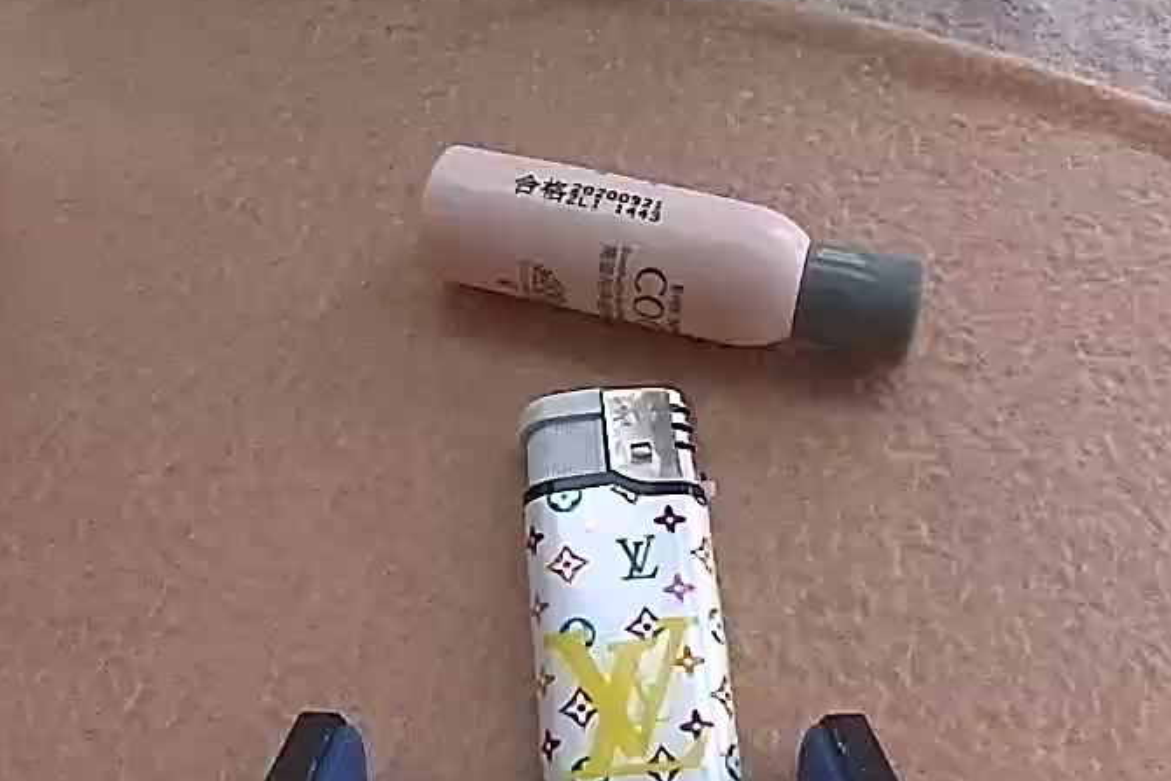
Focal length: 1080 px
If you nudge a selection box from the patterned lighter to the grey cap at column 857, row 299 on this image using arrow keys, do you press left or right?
right
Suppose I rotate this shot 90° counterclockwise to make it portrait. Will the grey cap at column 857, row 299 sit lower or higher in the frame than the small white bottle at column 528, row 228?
higher
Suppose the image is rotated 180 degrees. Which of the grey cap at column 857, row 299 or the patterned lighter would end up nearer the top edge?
the patterned lighter
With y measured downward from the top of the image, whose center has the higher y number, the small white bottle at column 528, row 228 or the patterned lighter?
the patterned lighter
